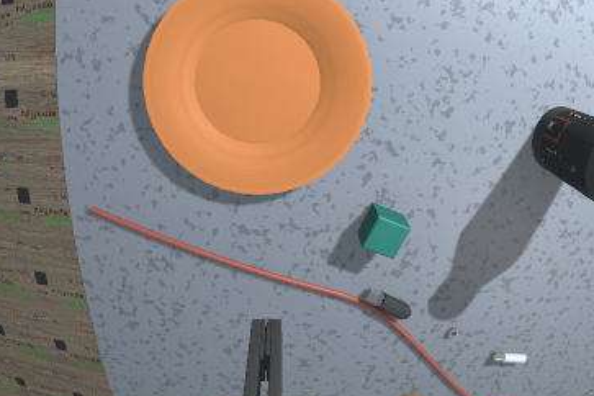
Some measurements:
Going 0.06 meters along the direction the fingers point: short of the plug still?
Yep
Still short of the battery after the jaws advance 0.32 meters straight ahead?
Nope
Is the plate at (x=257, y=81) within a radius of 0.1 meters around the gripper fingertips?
Nope
